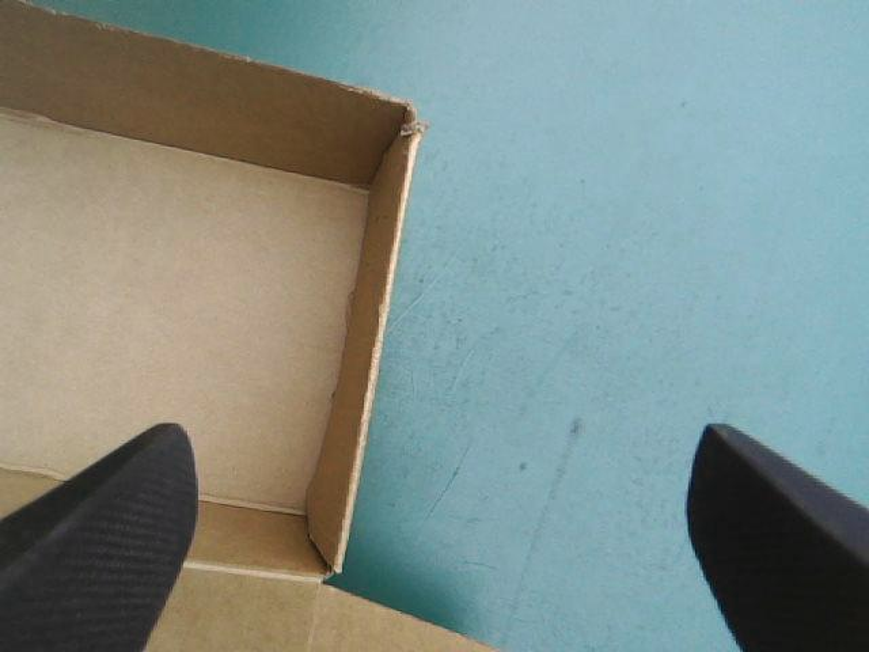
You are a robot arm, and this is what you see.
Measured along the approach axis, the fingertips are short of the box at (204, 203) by 0.252 meters.
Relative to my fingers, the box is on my left.
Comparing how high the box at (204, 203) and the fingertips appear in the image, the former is higher.
